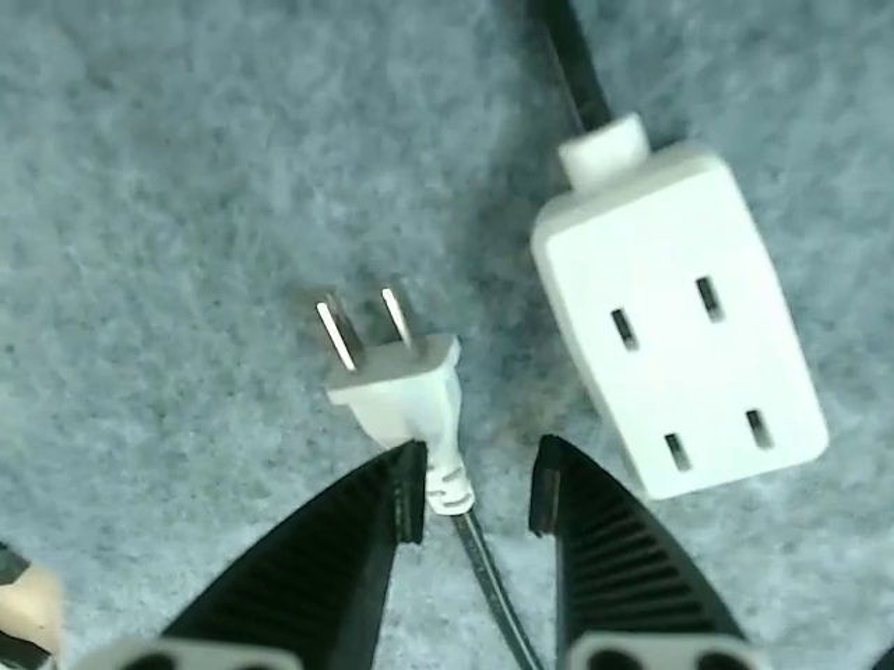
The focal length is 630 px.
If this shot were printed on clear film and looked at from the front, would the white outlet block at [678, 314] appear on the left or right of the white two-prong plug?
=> Right.
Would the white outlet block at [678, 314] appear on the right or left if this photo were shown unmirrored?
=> Right.
